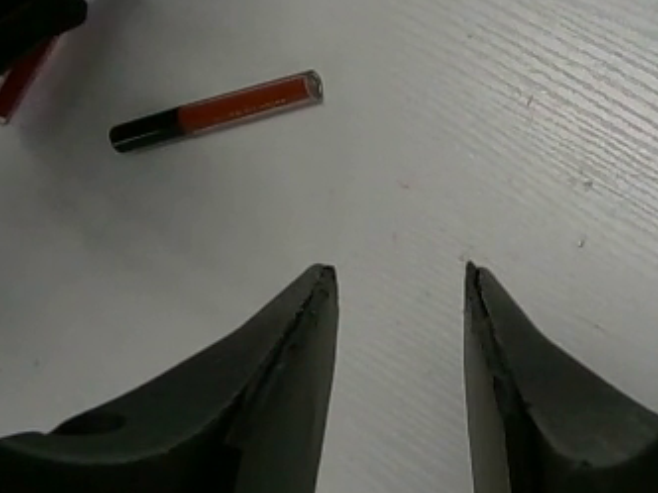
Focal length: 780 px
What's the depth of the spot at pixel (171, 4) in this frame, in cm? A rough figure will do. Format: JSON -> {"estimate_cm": 38}
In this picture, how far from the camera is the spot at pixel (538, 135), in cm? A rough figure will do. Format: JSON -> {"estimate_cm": 30}
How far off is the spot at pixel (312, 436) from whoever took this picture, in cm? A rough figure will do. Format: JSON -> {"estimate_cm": 13}
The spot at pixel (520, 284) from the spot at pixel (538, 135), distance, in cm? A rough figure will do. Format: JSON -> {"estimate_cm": 6}
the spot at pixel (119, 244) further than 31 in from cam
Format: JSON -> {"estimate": false}
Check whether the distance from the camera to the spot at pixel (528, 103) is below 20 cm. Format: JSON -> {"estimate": false}
